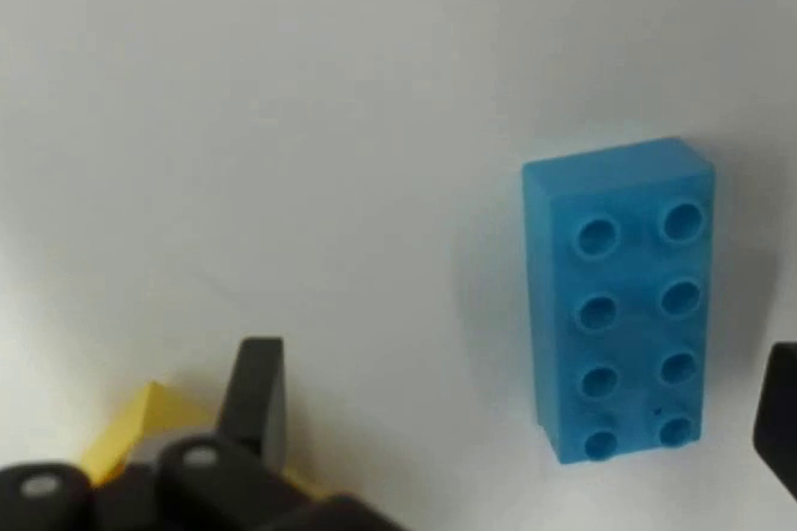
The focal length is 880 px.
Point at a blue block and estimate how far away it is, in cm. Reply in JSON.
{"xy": [619, 201], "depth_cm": 17.6}
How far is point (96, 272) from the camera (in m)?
0.196
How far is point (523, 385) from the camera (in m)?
0.213
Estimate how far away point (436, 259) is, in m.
0.197
